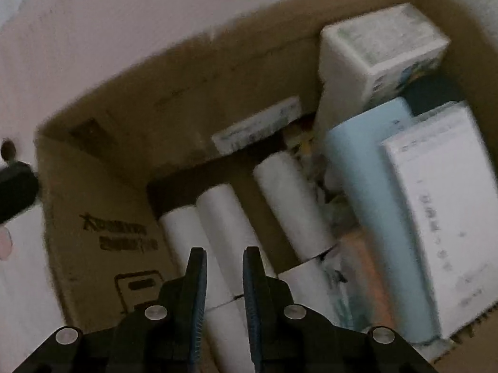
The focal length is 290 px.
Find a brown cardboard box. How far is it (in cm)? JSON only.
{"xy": [145, 127], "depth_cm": 18.2}
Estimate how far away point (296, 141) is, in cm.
25.9
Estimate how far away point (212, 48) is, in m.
0.14
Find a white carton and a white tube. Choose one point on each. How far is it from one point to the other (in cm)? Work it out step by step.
White carton: pixel (372, 54), depth ≈ 13.5 cm
White tube: pixel (288, 193), depth ≈ 25.0 cm
Gap across the image ≈ 8.5 cm
Depth gap = 25.0 − 13.5 = 11.5 cm
Straight-line distance = √(gap across the image² + depth gap²) = √(8.5² + 11.5²) = 14.3 cm
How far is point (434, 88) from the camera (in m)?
0.15
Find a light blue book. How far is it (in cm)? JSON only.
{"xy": [357, 157], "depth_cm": 14.5}
